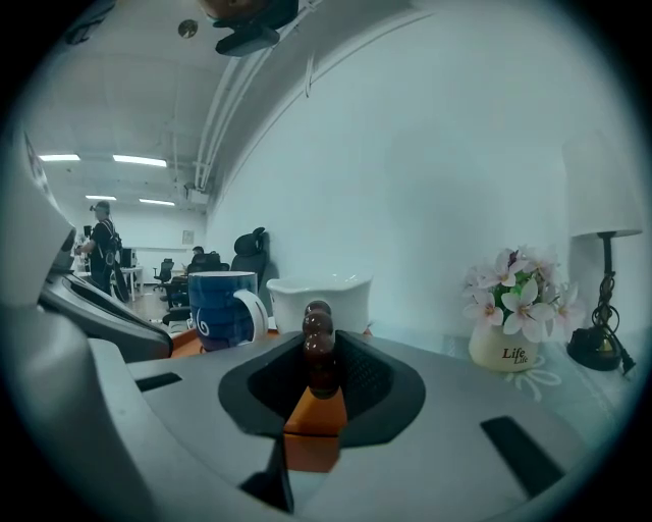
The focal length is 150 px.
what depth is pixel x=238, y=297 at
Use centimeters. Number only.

13.3

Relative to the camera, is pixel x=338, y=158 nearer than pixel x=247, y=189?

Yes.

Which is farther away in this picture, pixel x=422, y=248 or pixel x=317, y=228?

pixel x=317, y=228

